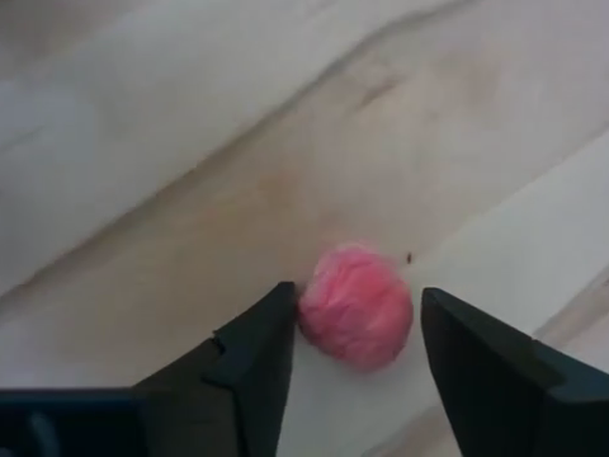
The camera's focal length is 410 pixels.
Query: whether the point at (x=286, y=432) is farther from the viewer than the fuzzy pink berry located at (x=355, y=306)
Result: yes
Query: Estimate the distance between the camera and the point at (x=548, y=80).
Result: 10.4 cm
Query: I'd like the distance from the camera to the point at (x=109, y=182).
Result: 8.9 cm
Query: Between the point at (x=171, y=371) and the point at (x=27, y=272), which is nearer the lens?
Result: the point at (x=171, y=371)
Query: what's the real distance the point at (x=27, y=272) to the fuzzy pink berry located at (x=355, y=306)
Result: 6.7 cm
